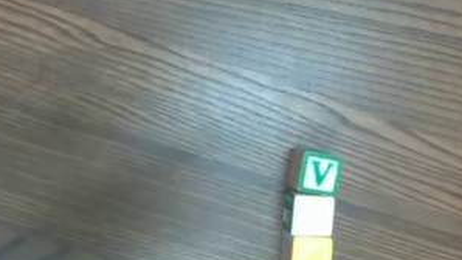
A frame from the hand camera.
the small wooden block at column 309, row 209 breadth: 3.6 centimeters
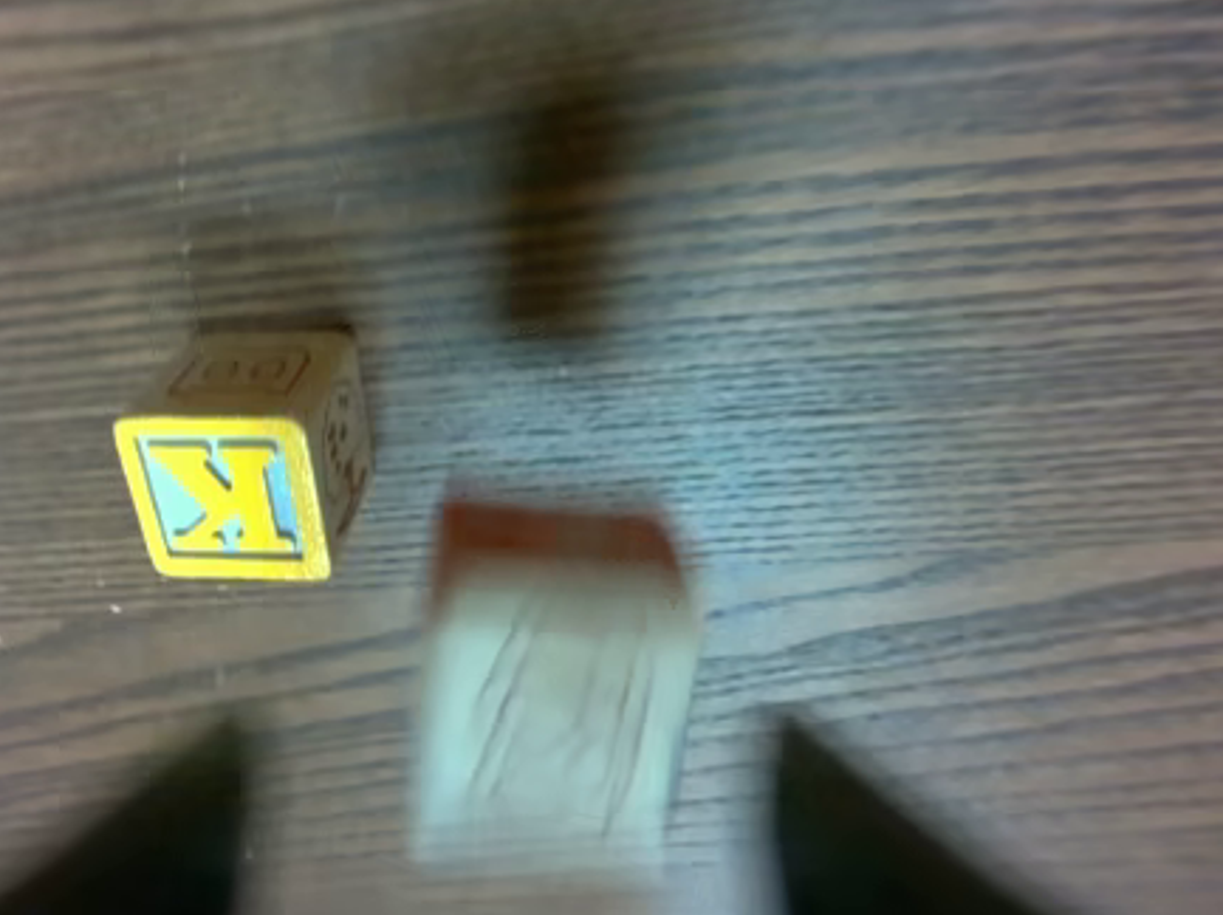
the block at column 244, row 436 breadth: 4.0 centimeters
